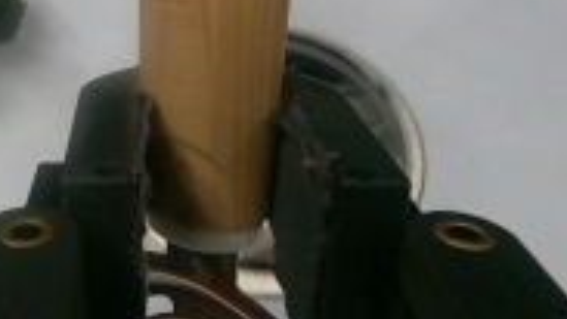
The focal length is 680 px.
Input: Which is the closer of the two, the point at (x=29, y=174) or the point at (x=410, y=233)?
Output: That would be the point at (x=410, y=233).
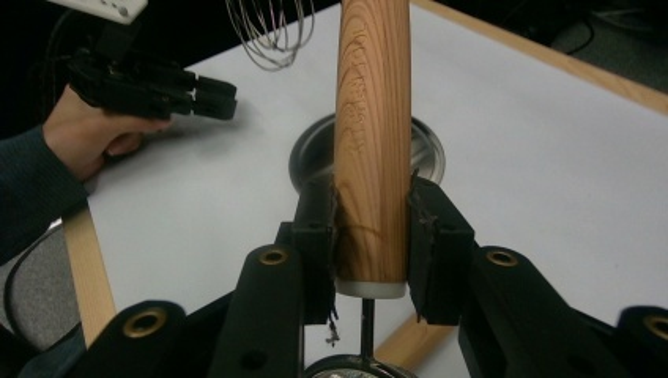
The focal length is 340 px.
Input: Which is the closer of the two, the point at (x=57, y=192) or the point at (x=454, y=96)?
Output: That would be the point at (x=57, y=192).
